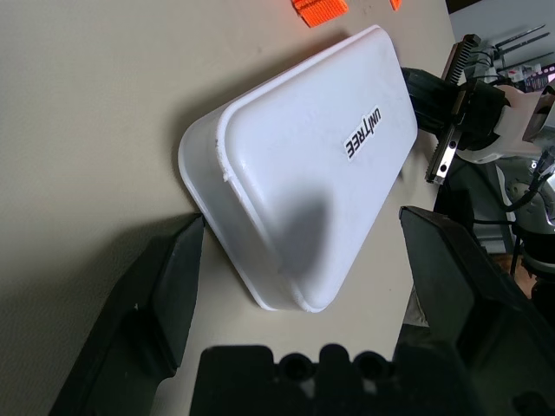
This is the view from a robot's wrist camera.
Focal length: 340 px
How far off is the case at [303, 173] from pixel [292, 303]? Answer in cm. Number only.
=> 5.3
Determine whether the case at [303, 173] is located at a distance greater than 30 centimeters from the camera.
=> No.
how far away is pixel [93, 34] from the camera in this shot
Answer in cm. Number only.
=> 11.3
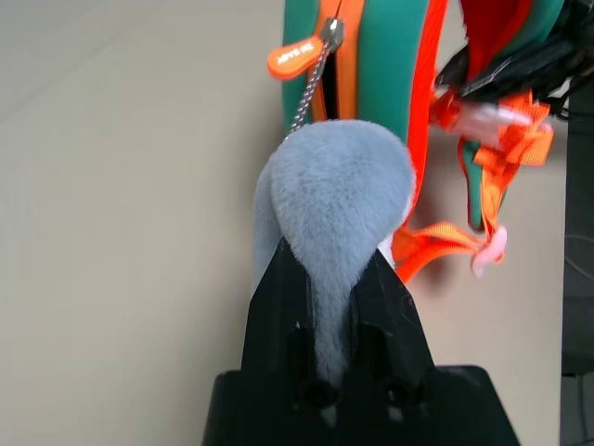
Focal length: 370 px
How far off is pixel [541, 152] from the metal zipper slider at [331, 34]? Answer in cm. Number only.
=> 16.8
Determine whether the metal zipper slider at [331, 34] is located at a distance greater than 10 centimeters from the camera.
=> Yes.
how far away is pixel [369, 334] from the camera in this shot
Answer in cm. Number only.
=> 8.0
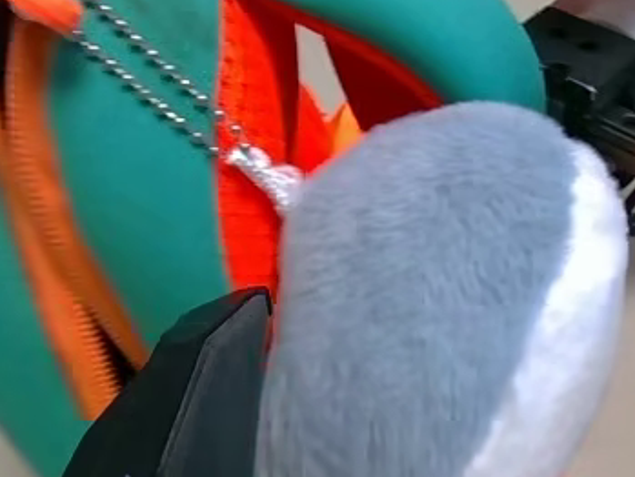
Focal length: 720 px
How far off is pixel [175, 208] from pixel [33, 166]? Answer in cm. Number only.
=> 2.7
Determine whether pixel [155, 137] is located at a distance greater than 7.4 centimeters from the camera.
=> Yes.
how far away is pixel [162, 24] from the camera in this shot
Answer in cm. Number only.
=> 14.2
